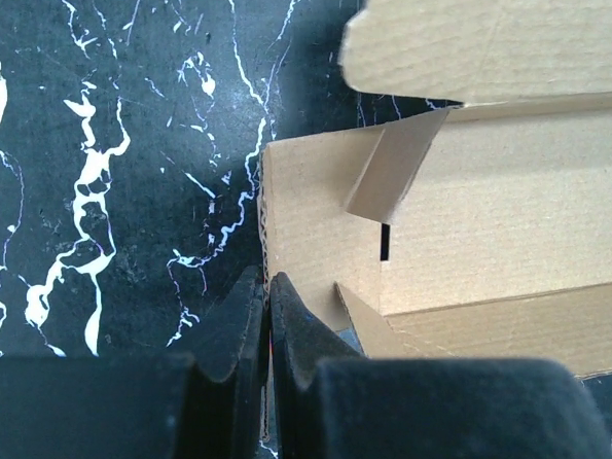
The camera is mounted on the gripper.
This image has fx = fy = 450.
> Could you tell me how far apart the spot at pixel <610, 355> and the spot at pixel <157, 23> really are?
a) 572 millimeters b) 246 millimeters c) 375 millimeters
b) 246 millimeters
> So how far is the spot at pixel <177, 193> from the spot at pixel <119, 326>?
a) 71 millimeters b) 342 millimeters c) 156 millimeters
a) 71 millimeters
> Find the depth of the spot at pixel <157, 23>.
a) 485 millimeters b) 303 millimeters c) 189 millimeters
c) 189 millimeters
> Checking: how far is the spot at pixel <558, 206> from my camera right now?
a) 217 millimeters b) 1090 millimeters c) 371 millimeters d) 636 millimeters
a) 217 millimeters
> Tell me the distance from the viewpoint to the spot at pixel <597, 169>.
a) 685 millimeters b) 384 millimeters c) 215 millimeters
c) 215 millimeters
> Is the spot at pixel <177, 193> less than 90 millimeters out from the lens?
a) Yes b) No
b) No
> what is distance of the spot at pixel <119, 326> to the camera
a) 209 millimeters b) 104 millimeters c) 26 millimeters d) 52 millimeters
a) 209 millimeters
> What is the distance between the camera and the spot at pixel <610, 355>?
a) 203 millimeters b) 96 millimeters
a) 203 millimeters
